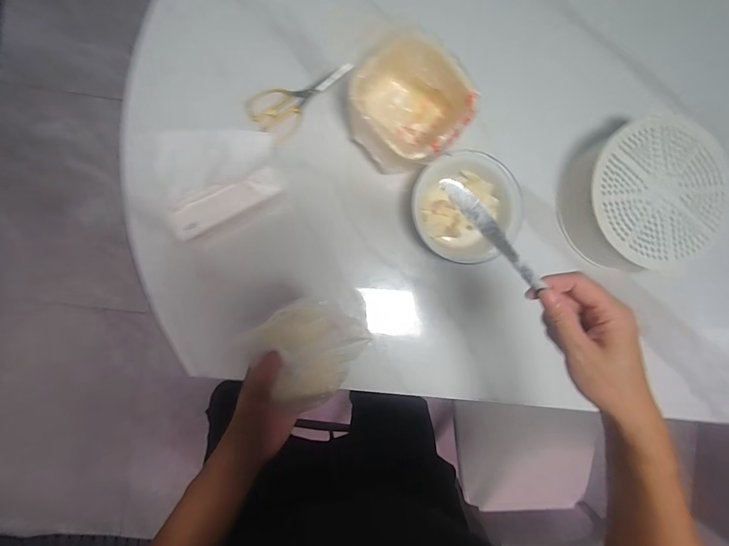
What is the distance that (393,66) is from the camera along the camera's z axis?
0.57 metres

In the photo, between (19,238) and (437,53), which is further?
(19,238)

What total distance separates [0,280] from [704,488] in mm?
2526

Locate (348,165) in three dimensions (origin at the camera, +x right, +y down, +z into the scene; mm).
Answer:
(-28, -184, 621)

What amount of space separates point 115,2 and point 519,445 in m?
1.86

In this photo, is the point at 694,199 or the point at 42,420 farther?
the point at 42,420

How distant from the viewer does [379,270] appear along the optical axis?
62.7 centimetres

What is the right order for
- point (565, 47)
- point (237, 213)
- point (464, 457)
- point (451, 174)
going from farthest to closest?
point (464, 457)
point (565, 47)
point (451, 174)
point (237, 213)

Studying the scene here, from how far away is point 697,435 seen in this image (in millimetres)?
1313

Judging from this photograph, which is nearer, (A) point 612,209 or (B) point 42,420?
(A) point 612,209

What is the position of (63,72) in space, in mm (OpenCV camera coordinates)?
(-1028, -684, 1249)

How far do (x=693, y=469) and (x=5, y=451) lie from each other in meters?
2.41

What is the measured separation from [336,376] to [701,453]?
1.65m

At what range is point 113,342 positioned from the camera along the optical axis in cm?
132.7

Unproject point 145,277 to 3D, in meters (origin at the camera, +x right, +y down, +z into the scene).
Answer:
(-0.340, 0.007, 0.568)

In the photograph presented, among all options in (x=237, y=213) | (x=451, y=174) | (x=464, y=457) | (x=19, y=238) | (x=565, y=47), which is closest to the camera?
(x=237, y=213)

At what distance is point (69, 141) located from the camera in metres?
1.26

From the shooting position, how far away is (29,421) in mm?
1264

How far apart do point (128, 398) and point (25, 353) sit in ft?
1.18

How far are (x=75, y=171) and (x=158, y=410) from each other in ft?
2.94

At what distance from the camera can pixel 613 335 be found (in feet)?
1.03

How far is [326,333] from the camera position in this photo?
36.9cm

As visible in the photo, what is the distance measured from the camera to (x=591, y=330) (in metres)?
0.33
